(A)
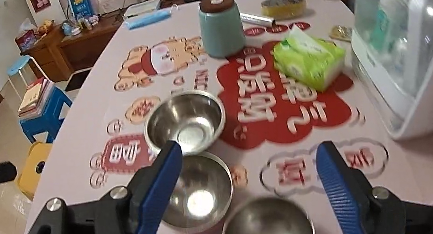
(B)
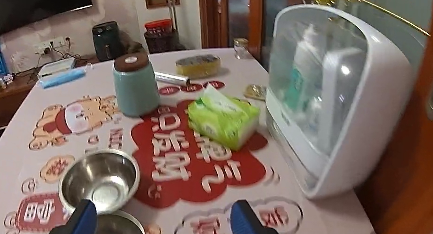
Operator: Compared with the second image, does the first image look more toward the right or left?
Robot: left
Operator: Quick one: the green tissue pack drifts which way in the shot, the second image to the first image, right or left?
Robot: right
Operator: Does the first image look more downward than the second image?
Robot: yes
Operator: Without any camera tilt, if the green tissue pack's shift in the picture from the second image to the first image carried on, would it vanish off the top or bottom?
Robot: top
